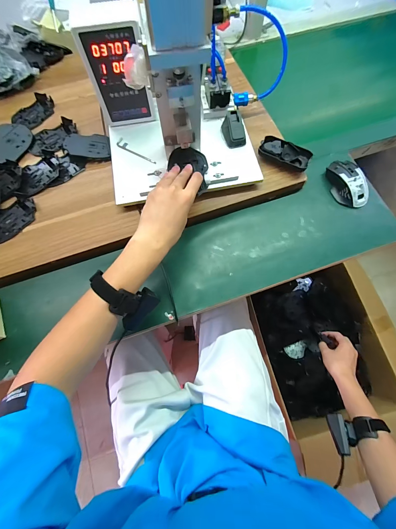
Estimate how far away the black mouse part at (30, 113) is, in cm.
58.4
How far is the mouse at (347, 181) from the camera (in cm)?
52.3
